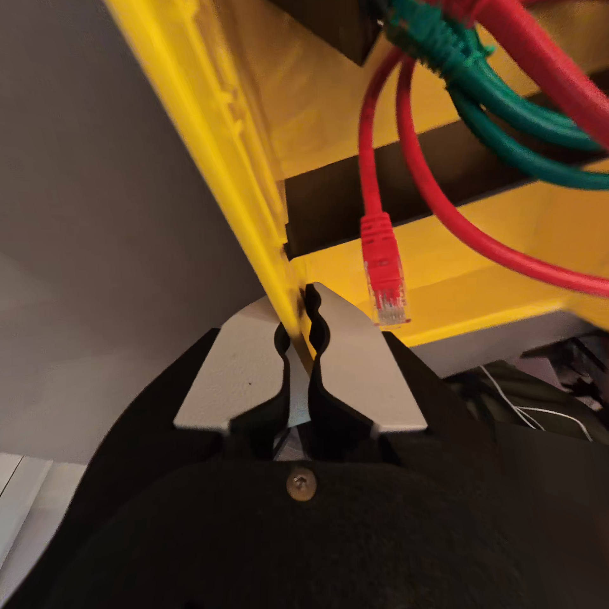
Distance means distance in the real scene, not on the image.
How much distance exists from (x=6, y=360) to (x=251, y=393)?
0.312 metres

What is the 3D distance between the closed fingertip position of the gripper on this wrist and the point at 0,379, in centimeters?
33.3

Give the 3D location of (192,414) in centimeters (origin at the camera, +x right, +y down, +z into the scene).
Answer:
(-2.9, 2.8, 6.5)

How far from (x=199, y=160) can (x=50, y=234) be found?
170 mm

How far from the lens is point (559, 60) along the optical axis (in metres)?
0.057

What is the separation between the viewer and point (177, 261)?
0.189 meters

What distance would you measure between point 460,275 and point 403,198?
14.6 cm

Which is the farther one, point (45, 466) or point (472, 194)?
point (45, 466)

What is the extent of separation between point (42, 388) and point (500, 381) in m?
0.582

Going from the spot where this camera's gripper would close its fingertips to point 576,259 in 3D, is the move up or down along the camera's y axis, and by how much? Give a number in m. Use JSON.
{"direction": "up", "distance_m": 0.023}

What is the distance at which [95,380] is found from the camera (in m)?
0.278

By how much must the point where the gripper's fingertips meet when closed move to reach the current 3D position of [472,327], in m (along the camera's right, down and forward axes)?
(0.138, 0.027, 0.065)

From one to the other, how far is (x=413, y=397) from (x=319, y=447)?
0.692m

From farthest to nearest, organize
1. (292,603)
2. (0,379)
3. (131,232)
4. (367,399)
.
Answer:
(0,379)
(131,232)
(367,399)
(292,603)

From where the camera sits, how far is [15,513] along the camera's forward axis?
62.83 inches

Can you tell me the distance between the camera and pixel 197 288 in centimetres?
20.9

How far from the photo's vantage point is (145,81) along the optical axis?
0.391 feet

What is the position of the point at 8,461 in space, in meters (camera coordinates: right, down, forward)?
(-2.120, 1.119, 1.827)

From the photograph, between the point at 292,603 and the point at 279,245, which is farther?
the point at 279,245

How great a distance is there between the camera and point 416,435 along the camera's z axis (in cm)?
6.2

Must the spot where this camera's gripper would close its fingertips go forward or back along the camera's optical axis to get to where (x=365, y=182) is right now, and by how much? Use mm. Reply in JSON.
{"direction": "back", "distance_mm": 45}

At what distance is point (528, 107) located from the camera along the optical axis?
7.3 cm

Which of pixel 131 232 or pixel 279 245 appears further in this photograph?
pixel 131 232

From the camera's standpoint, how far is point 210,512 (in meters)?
0.045

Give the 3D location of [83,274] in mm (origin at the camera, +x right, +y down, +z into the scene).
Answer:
(-160, -22, 185)

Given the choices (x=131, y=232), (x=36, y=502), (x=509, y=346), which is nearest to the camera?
(x=131, y=232)

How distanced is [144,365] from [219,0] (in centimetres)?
28.6
